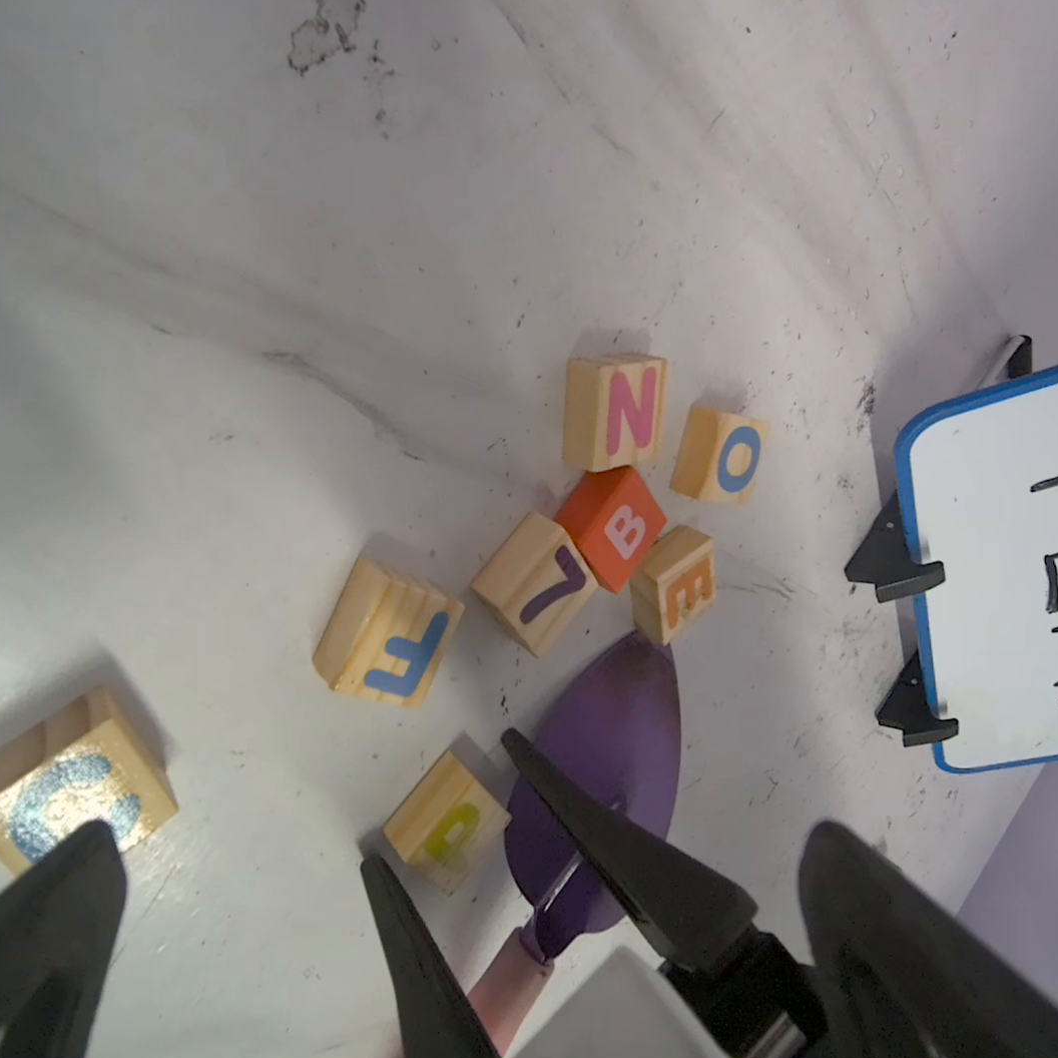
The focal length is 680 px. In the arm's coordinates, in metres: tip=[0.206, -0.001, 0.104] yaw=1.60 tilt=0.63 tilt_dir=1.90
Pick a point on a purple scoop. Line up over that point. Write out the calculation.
Purple scoop: at (606, 751)
Spot straight below the gripper: (262, 605)
Offset right in the picture ≈ 0.108 m
Offset up in the picture ≈ -0.078 m
Picture right, in the arm's axes = (cos(yaw), sin(yaw)) = (cos(1.60), sin(1.60)) = (-0.029, 1.000)
Picture up, in the arm's axes = (-sin(yaw), cos(yaw)) = (-1.000, -0.029)
Move = offset right * picture right + offset up * picture up = 0.108 * (-0.029, 1.000) + (-0.078) * (-1.000, -0.029) = (0.075, 0.110) m
Target = tip + move = (0.206, -0.001) + (0.075, 0.110) = (0.281, 0.109) m
Distance to move = sqrt(0.075^2 + 0.110^2) = 0.133 m
Already lined up (within 0.02 m)? 0.133 >= 0.02, so no
